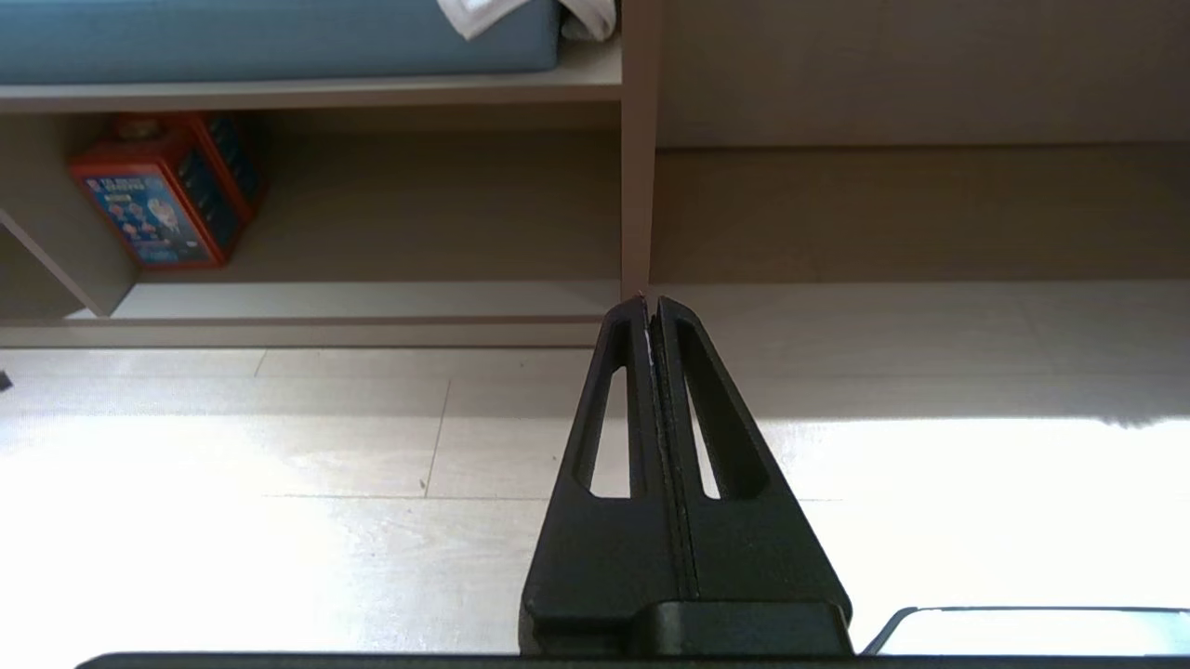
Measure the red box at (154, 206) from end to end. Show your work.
Real size ≈ 16.5 cm
Edges: (115, 230), (213, 171)
Apparent size = sqrt((213 - 115)^2 + (230 - 171)^2) = 114 px
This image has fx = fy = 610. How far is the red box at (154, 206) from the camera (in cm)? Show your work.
Distance = focal length * real size / apparent size = 610 * 16.5 / 114 = 88.3 cm
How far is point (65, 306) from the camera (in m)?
0.924
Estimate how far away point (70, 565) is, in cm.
73.9
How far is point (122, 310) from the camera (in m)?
0.914
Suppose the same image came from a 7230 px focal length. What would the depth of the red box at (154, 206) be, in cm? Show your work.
Distance = focal length * real size / apparent size = 7230 * 16.5 / 114 = 1046.4 cm
